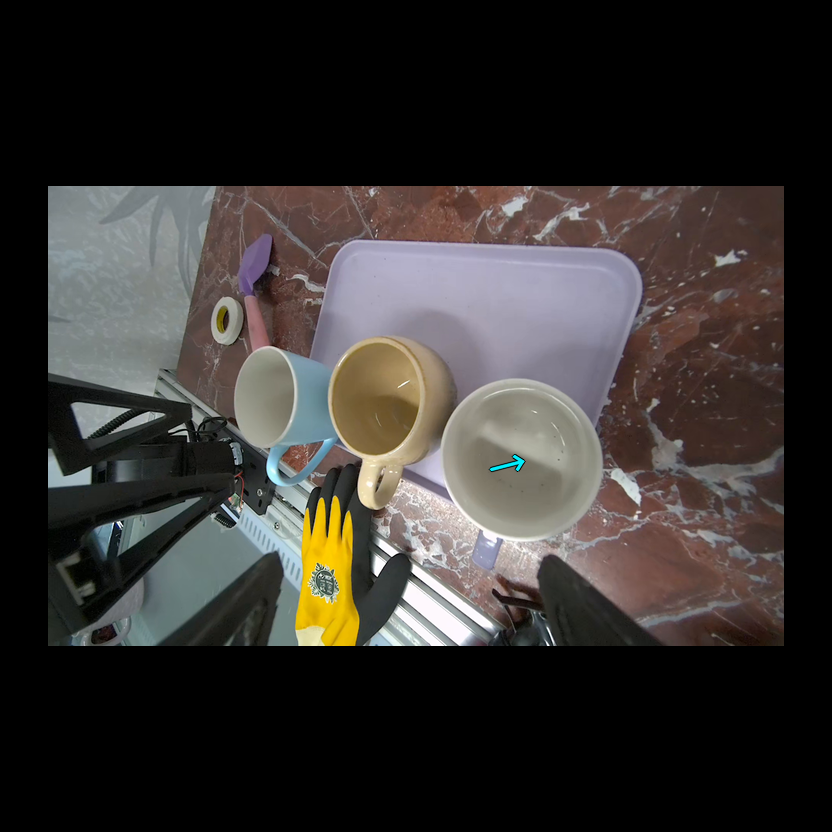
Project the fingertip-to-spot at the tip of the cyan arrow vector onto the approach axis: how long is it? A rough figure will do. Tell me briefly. 5 in more.
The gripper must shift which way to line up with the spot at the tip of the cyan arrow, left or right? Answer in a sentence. That's right.
